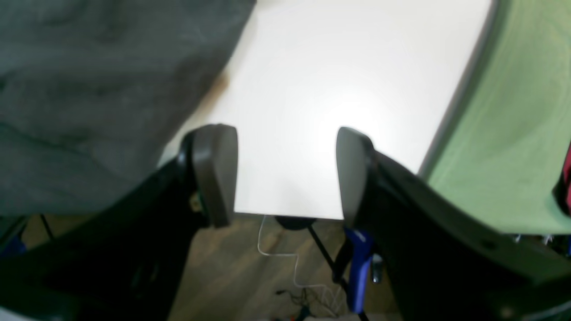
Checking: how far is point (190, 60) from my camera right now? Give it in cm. 14.0 cm
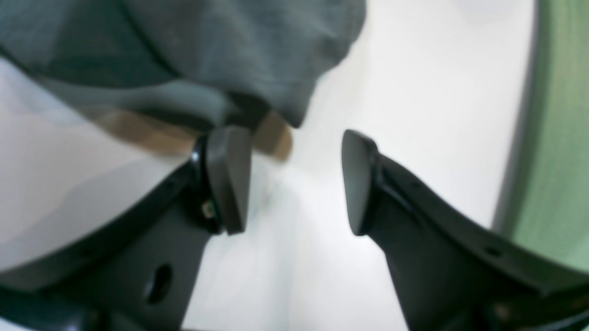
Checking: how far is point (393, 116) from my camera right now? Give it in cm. 15.7 cm
